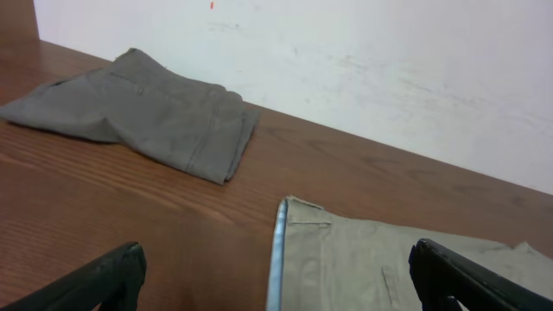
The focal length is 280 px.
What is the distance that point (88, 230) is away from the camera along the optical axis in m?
0.264

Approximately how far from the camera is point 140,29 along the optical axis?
554 millimetres

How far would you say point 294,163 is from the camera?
1.503 feet

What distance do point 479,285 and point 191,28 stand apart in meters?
0.594

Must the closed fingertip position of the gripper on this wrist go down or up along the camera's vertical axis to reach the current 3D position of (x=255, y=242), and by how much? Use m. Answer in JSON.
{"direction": "down", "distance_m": 0.060}

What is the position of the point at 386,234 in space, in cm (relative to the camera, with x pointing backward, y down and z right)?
(-35.9, 10.1, 13.8)

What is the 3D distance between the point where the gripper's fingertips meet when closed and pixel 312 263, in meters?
0.221

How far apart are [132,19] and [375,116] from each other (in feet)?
1.729

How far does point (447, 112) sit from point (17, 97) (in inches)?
29.33

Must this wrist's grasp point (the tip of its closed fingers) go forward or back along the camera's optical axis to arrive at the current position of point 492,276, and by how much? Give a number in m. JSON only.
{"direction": "back", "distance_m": 0.029}

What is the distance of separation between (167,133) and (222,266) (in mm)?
205

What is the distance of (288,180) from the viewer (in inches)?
16.44

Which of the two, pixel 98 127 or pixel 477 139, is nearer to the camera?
pixel 98 127

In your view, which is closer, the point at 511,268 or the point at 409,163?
the point at 511,268

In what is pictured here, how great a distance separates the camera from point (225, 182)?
37.3 cm

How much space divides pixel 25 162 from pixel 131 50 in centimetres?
27.7

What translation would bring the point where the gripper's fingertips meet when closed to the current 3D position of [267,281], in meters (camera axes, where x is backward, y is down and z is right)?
(-0.176, 0.088, -0.010)

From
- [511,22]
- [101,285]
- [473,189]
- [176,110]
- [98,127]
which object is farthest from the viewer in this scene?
[473,189]

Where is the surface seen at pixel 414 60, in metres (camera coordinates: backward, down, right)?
(-0.528, -0.182, 0.256)

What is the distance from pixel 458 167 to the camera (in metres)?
0.633

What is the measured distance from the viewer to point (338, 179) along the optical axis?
0.454 m

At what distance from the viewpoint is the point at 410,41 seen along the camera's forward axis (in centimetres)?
51.3

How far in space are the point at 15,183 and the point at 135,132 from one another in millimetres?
130

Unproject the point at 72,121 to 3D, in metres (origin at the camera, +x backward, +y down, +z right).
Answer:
(-0.353, -0.044, -0.263)

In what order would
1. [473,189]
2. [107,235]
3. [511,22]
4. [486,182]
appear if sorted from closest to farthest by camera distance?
[107,235]
[511,22]
[473,189]
[486,182]

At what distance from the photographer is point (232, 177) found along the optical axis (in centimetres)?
38.6

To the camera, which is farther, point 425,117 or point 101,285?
point 425,117
